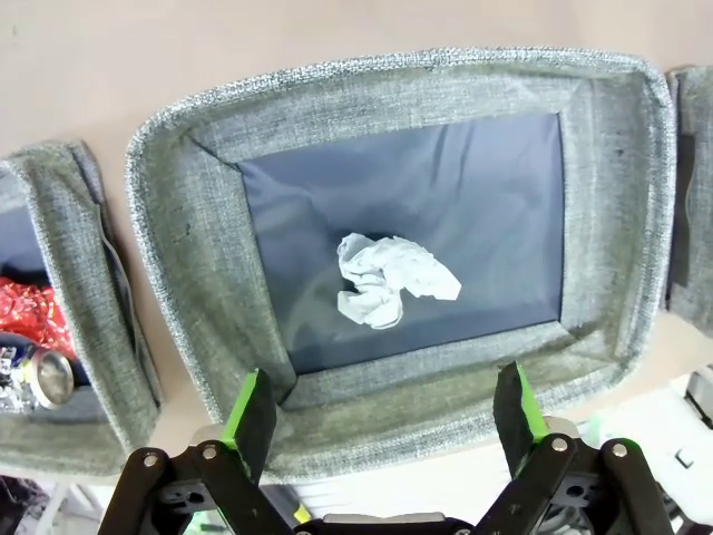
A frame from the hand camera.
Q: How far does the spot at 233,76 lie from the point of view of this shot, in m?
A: The camera is 0.218 m from the spot at 233,76.
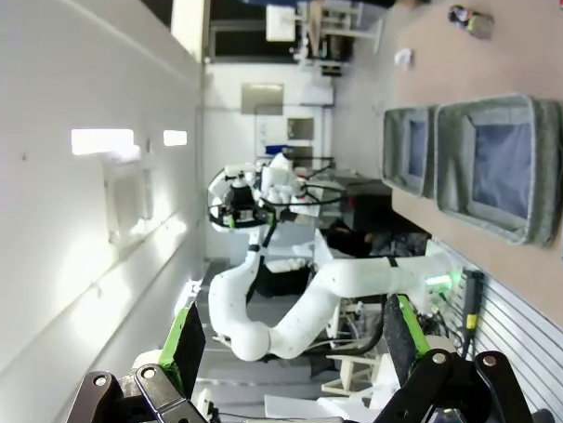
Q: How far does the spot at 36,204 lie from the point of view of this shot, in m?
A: The camera is 1.734 m from the spot at 36,204.
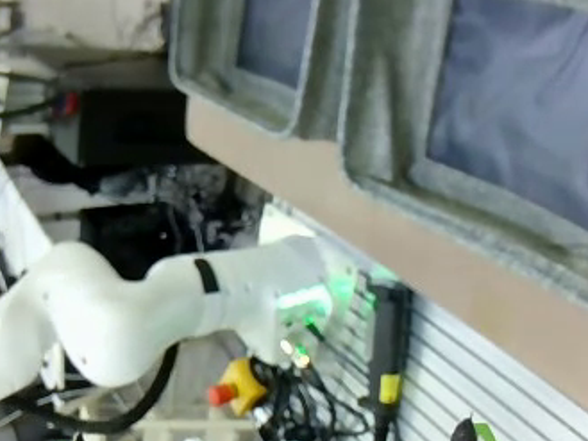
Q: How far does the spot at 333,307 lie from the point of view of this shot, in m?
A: The camera is 0.935 m from the spot at 333,307.
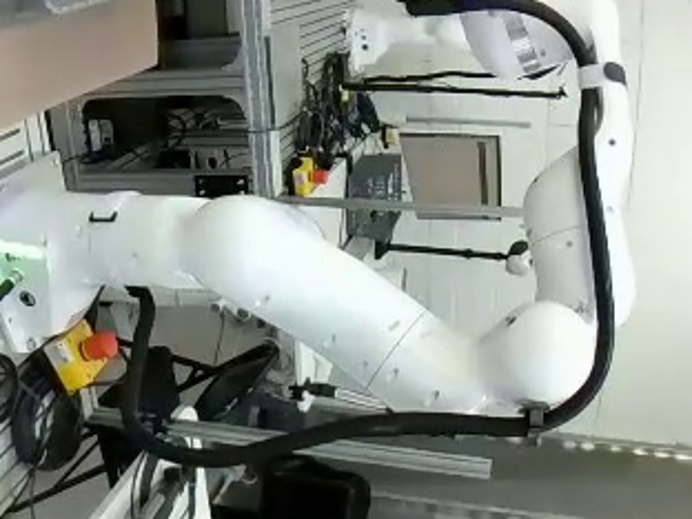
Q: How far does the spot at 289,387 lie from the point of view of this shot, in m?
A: The camera is 2.198 m from the spot at 289,387.
